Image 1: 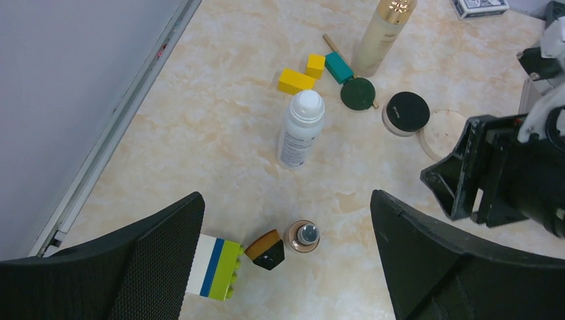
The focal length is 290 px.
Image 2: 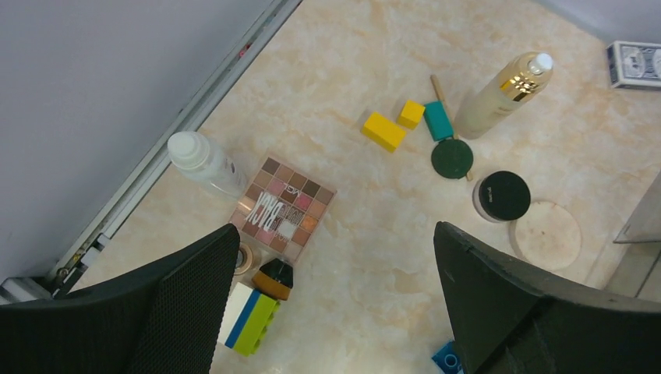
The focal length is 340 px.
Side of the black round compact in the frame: right.
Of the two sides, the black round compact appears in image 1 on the right.
